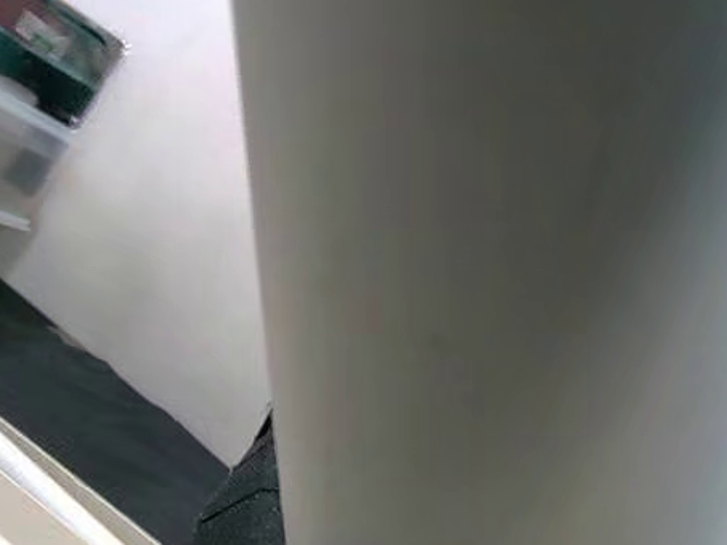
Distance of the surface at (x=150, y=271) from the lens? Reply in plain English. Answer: Looks like 0.852 meters.
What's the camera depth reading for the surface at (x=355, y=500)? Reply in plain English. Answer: The surface at (x=355, y=500) sits about 0.059 meters away.
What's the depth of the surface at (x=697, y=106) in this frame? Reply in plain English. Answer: 0.042 meters.
